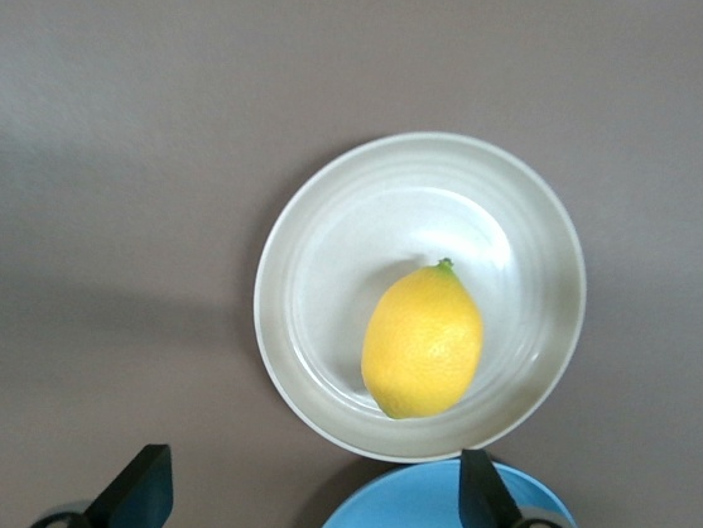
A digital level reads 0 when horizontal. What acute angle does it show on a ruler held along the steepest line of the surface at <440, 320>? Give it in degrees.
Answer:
26 deg.
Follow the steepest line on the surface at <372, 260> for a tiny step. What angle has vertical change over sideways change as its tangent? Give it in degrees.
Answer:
2 deg.
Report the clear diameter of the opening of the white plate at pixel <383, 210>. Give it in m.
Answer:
0.190 m.
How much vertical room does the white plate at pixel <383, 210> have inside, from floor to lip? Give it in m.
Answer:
0.021 m.
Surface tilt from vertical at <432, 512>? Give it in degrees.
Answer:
83 deg.
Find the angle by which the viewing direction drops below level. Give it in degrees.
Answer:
80 deg.
